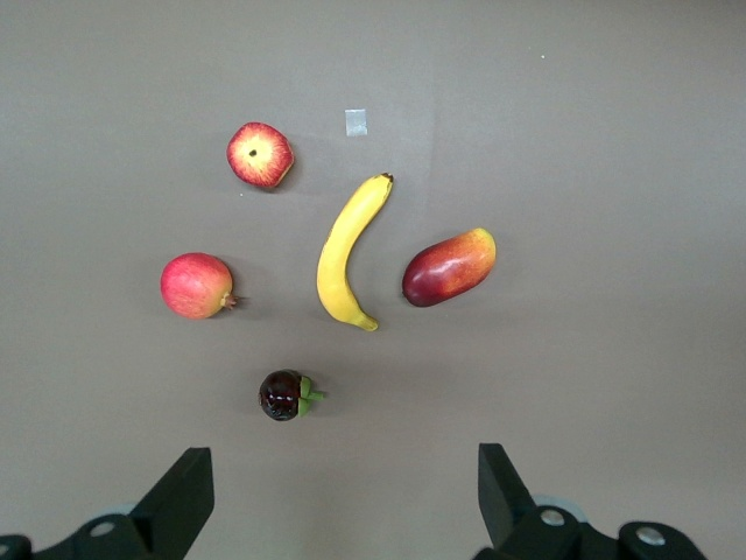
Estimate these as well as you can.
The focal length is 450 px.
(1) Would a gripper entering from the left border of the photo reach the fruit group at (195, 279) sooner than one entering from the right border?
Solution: Yes.
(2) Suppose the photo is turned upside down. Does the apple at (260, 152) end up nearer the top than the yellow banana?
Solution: No.
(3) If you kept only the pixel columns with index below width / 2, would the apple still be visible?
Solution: Yes.
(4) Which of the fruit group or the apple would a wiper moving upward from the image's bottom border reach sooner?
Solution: The fruit group.
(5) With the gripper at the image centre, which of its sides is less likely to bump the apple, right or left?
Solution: Right.
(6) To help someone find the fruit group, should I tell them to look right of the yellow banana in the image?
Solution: No.
